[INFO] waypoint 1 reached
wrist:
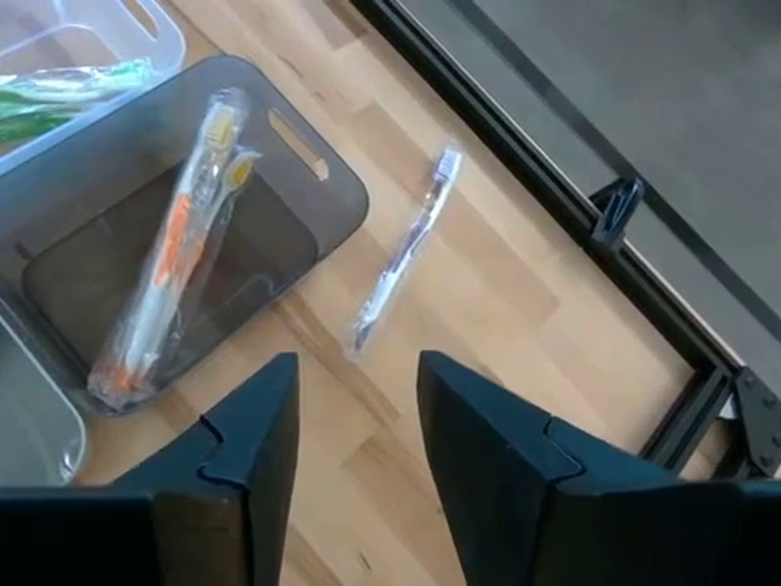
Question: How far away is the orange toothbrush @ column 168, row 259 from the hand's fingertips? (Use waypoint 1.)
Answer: About 0.221 m.

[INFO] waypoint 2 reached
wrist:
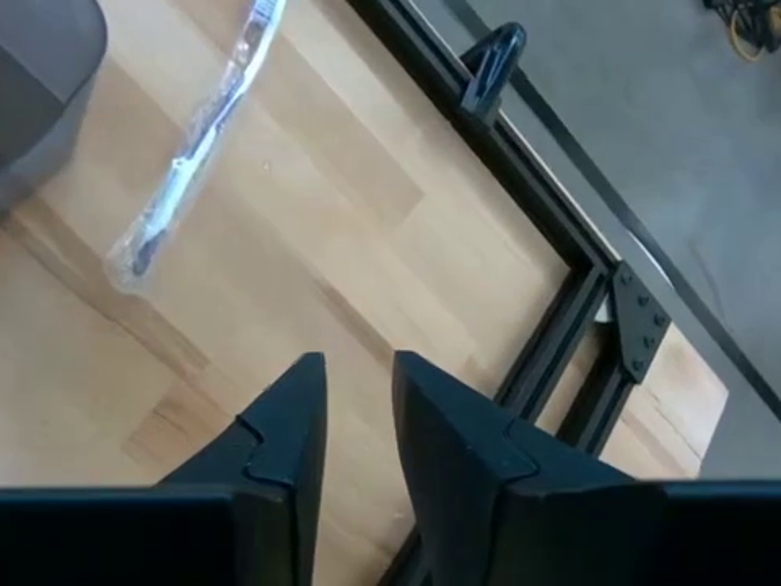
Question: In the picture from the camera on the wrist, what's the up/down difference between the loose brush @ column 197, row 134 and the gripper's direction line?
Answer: Up by 0.034 m.

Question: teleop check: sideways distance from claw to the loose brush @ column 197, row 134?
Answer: Left by 0.073 m.

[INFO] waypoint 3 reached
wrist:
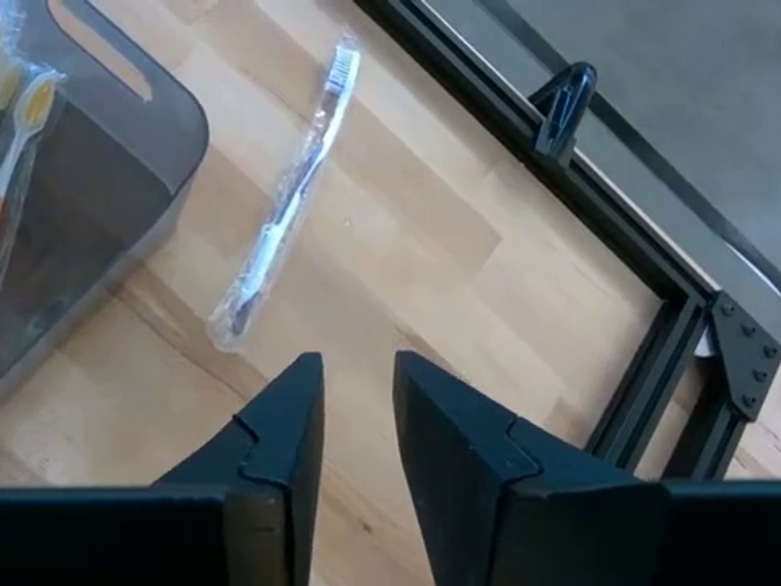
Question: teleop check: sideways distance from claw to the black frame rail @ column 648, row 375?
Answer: Right by 0.188 m.

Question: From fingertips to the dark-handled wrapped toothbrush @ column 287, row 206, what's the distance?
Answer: About 0.193 m.

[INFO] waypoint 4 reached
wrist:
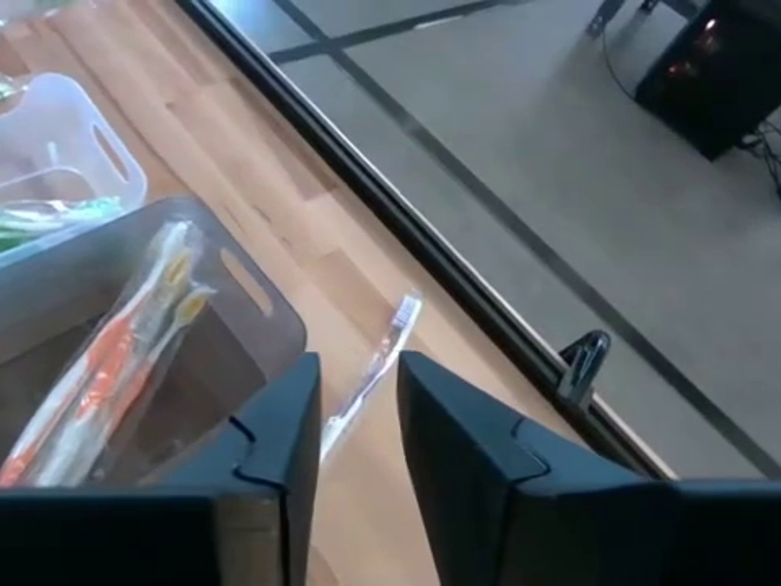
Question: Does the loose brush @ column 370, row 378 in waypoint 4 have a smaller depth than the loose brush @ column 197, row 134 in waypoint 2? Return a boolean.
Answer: False

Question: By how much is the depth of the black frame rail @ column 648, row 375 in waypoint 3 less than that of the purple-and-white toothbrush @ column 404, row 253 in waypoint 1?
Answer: 0.074 m.

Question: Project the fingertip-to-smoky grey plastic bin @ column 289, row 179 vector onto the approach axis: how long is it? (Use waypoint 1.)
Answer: About 0.267 m.

